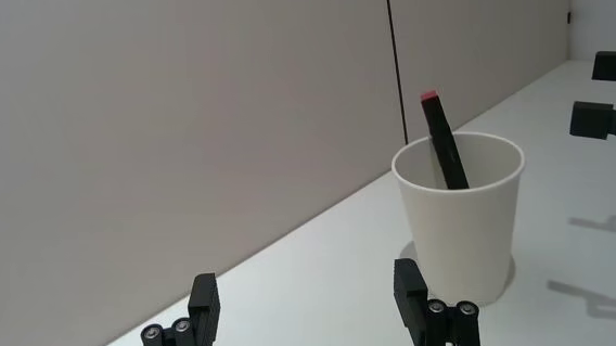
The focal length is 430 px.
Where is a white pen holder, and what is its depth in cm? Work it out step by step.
Position in the image: (460, 227)
Edge pixels: (408, 218), (514, 218)
Size in pixels = 514 - 408 = 106 px
True size ≈ 7.1 cm
Depth = focal length × true size / size in pixels = 430 × 7.1 / 106 = 28.8 cm
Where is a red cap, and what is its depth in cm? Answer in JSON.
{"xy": [428, 95], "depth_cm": 34.3}
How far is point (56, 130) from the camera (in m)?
0.318
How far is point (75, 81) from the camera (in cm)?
31.8
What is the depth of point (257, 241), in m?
0.443
